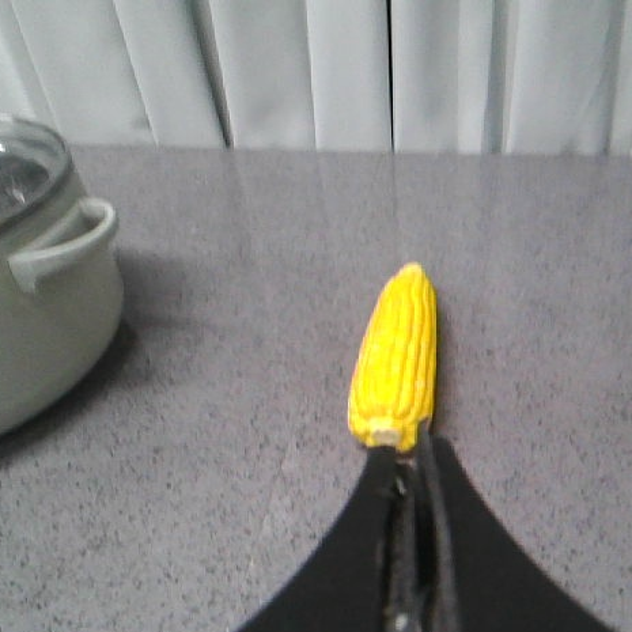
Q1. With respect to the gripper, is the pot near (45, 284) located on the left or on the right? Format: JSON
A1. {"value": "left"}

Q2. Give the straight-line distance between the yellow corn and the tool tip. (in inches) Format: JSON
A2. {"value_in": 11.2}

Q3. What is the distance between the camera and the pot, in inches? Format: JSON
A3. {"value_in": 15.2}

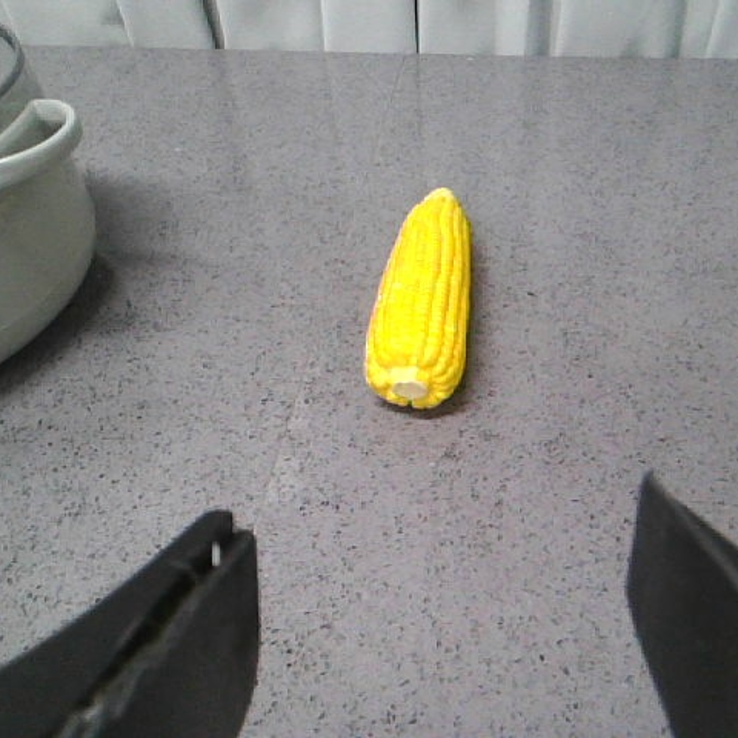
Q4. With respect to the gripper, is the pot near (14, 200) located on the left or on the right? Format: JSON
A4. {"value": "left"}

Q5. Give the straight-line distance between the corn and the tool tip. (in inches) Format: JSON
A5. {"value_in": 10.2}

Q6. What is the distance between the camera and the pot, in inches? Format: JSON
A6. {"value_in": 14.6}

